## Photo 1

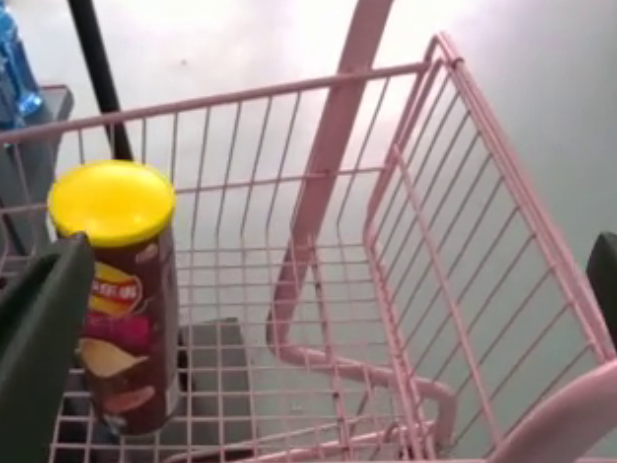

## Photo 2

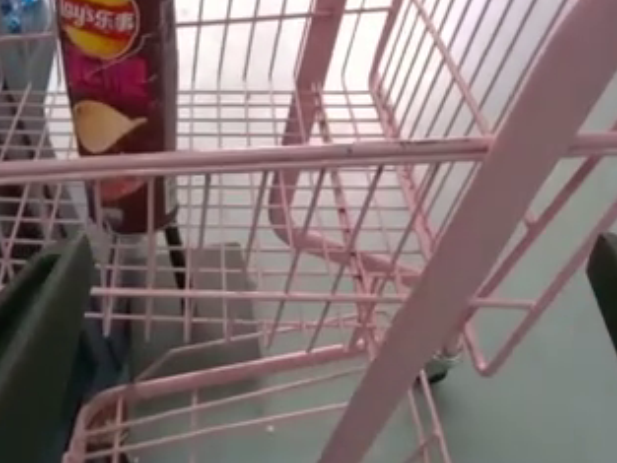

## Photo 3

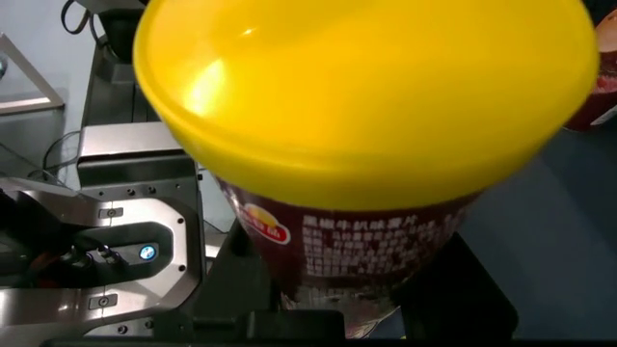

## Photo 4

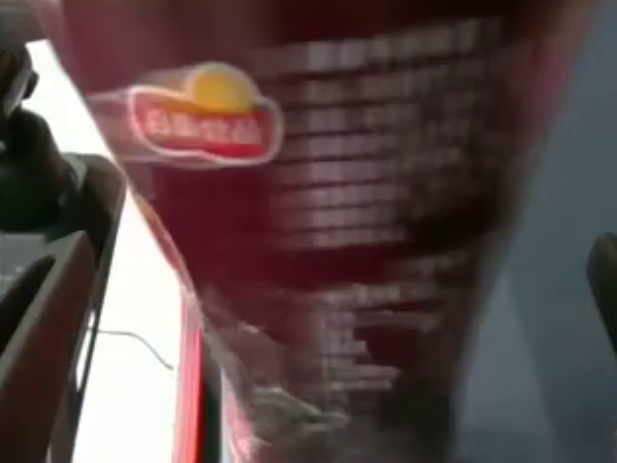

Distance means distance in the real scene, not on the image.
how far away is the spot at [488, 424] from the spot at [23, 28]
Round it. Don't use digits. Thirty-one centimetres
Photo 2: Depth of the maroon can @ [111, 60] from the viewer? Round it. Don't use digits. Thirty-eight centimetres
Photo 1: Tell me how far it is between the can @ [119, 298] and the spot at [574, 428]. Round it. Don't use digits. Twenty-five centimetres
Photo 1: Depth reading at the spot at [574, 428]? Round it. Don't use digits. Twenty-four centimetres
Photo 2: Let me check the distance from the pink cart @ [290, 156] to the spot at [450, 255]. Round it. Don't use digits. Nine centimetres
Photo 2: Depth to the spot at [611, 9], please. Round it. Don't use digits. Twenty-three centimetres
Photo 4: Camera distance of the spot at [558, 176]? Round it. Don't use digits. Thirty centimetres
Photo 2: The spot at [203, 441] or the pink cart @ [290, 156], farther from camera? The spot at [203, 441]
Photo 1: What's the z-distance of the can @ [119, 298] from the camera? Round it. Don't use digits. Thirty-eight centimetres
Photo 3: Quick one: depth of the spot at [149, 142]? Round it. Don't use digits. Forty-three centimetres
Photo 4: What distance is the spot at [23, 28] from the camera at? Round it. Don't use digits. Thirty-six centimetres
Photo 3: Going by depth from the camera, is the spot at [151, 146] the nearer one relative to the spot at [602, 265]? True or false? False
